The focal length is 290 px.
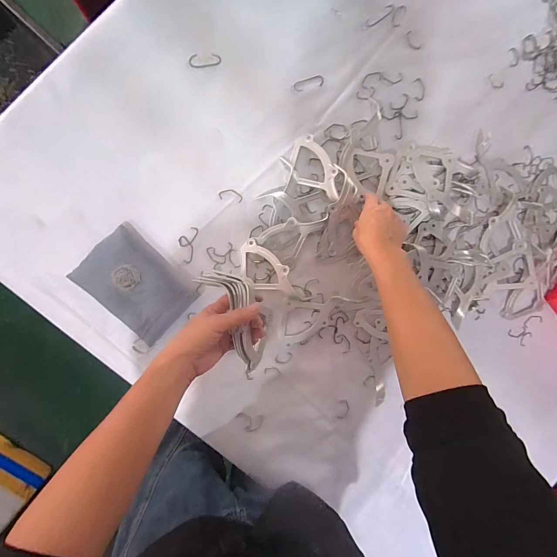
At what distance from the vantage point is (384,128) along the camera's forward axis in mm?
524

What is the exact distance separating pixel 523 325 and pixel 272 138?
0.603m

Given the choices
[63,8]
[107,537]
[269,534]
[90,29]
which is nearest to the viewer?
[107,537]

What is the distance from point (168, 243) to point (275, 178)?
212 millimetres

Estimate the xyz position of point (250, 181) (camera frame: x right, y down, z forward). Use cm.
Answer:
(-4.7, -16.6, 49.8)

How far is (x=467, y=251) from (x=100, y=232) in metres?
0.644

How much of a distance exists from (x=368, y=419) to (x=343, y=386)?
8.7 centimetres

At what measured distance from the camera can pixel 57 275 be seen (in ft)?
1.549

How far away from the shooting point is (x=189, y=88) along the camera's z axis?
483mm

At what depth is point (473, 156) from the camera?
542mm

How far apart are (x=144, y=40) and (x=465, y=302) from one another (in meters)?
0.698

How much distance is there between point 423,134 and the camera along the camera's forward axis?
54.1 cm

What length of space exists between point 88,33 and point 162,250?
1.158 ft

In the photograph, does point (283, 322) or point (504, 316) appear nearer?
point (283, 322)

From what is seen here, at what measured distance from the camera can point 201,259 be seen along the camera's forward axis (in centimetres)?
49.6

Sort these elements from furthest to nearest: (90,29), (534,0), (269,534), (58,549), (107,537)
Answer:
(534,0) → (90,29) → (269,534) → (107,537) → (58,549)

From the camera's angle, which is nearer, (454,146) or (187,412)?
(187,412)

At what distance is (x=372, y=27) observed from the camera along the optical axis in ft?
1.650

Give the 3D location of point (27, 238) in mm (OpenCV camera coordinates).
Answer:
(-394, -63, 459)

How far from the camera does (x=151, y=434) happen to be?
29.7 cm

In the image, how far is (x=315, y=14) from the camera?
47.9 cm

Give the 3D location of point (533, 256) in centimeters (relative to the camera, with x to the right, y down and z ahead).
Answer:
(49.6, -4.3, 57.0)

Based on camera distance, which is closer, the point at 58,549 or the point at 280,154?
the point at 58,549
